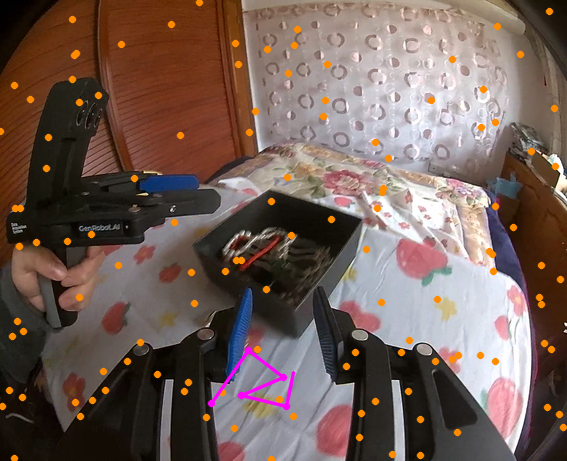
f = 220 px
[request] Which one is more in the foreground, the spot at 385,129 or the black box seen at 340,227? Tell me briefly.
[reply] The black box seen at 340,227, it seems.
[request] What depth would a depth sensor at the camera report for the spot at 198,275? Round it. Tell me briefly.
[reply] Close to 25 cm.
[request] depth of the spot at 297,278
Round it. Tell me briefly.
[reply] Somewhere near 20 cm.
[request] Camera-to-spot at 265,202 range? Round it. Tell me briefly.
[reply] 28 cm.
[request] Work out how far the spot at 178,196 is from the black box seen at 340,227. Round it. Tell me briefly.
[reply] 17 cm
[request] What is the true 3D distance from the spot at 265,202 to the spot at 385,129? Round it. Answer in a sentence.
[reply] That's roughly 180 cm.
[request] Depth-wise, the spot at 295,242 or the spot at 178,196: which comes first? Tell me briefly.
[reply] The spot at 178,196, I think.
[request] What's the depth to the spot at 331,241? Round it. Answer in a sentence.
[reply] It's about 24 cm away.
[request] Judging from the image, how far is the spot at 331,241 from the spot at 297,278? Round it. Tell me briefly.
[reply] Close to 7 cm.
